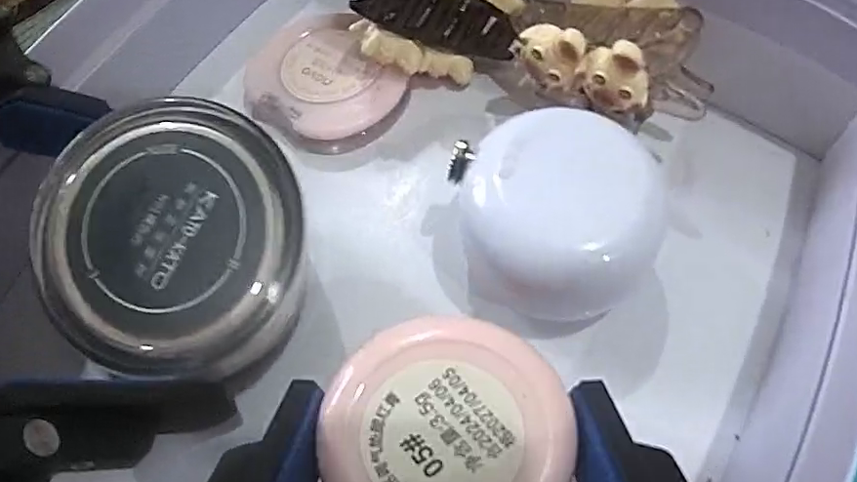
1. Suppose the flat pink compact at 326,85 were placed in the small pink round compact at 446,456's spot. Would it appear larger in the camera image than it does now?
Yes.
2. Would a line sliding down from the top of the photo reach the flat pink compact at 326,85 before the black lid?
Yes.
3. Which vertical line of a 3x3 composition grid lies closer to the black lid: right or left?
Left.
4. Rotating the picture 90 degrees counterclockwise, which would sit farther right, the small pink round compact at 446,456 or the black lid?
The small pink round compact.
5. Would the right arm have the shorter reach to the black lid, if arms stood at the photo's left and right edges?
No.
6. At a constant speed, which of the flat pink compact at 326,85 or the black lid would the camera reach later if heading straight for it?
The flat pink compact.
